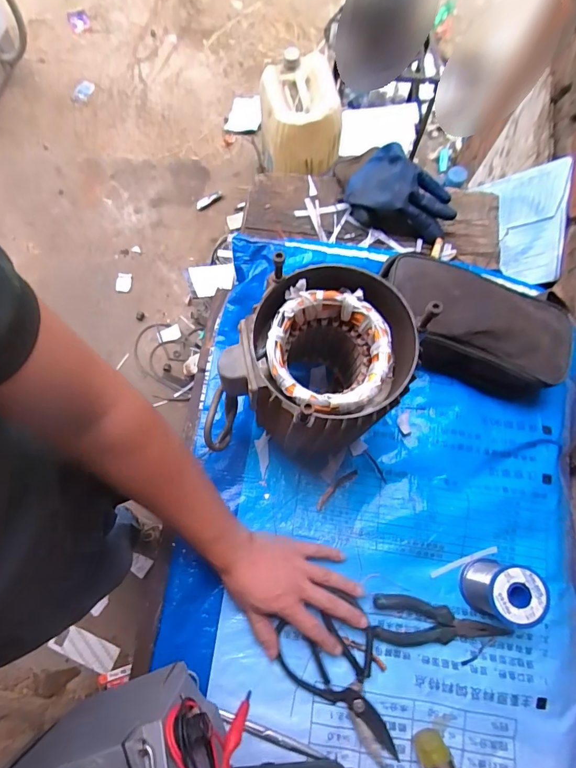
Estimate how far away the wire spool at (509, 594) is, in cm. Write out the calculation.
Edges: (460, 592), (549, 592)
Physical size parallel to the image plane ≈ 10.0 cm
Apparent size = 549 − 460 = 89 px
Focal length ≈ 410 px
Distance = focal length × physical size ÷ apparent size = 410 × 10.0 ÷ 89 = 46.1 cm
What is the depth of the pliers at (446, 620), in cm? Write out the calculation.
Edges: (374, 626), (507, 635)
Physical size parallel to the image plane ≈ 15.5 cm
Apparent size = √((507 − 374)² + (635 − 626)²) = 133 px
Distance = focal length × physical size ÷ apparent size = 410 × 15.5 ÷ 133 = 47.8 cm
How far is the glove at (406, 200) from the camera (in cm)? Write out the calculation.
Edges: (363, 162), (442, 236)
Physical size parallel to the image plane ≈ 15.4 cm
Apparent size = √((442 − 363)² + (236 − 162)²) = 108 px
Distance = focal length × physical size ÷ apparent size = 410 × 15.4 ÷ 108 = 58.5 cm
